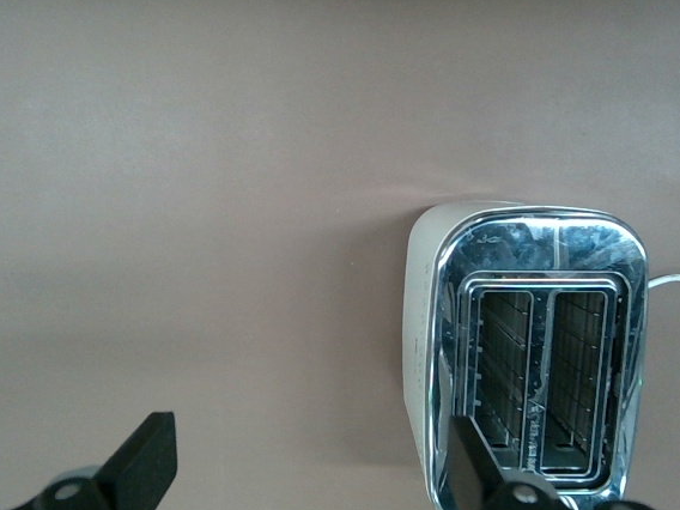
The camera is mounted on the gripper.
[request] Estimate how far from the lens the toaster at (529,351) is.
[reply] The camera is 32.6 centimeters from the toaster at (529,351).
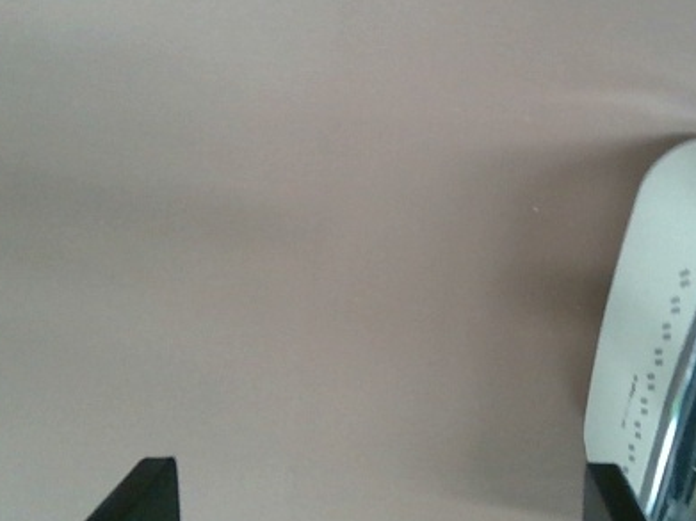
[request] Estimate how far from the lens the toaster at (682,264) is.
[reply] The camera is 29.5 centimeters from the toaster at (682,264).
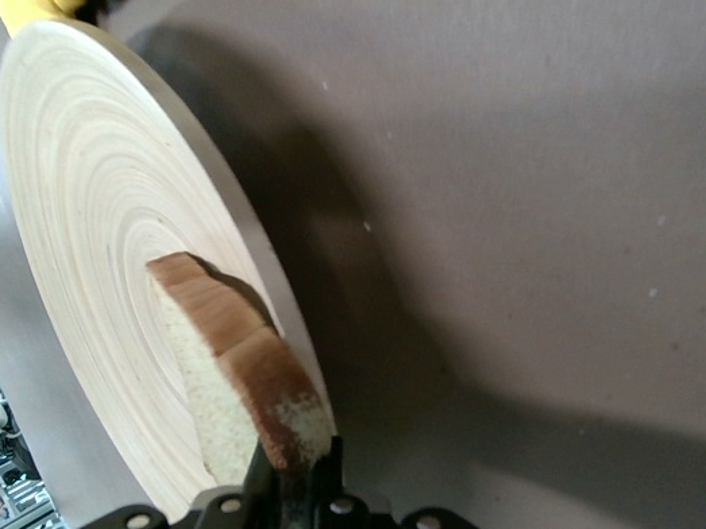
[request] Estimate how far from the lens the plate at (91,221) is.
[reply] The camera is 28.2 centimeters from the plate at (91,221).
